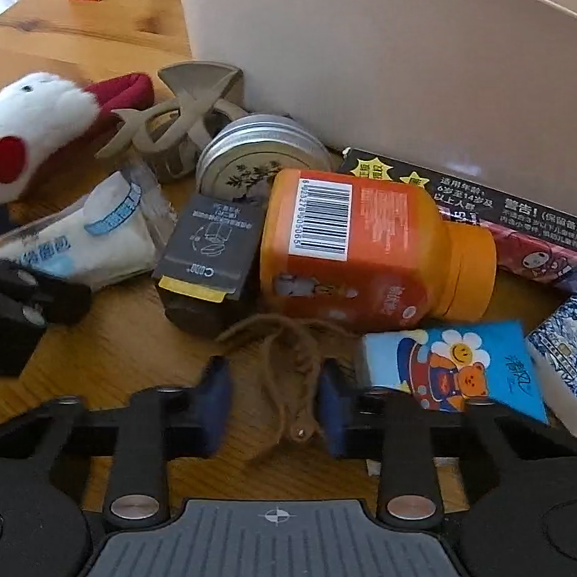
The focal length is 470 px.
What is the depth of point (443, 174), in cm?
17.1
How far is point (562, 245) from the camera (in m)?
0.144
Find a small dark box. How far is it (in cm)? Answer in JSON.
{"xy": [211, 249], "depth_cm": 14.9}
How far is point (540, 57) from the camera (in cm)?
11.3
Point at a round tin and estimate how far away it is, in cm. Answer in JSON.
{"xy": [261, 149], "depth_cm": 15.9}
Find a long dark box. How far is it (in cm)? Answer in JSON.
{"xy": [562, 224], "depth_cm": 14.9}
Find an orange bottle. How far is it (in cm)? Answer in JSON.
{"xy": [361, 249], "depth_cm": 12.8}
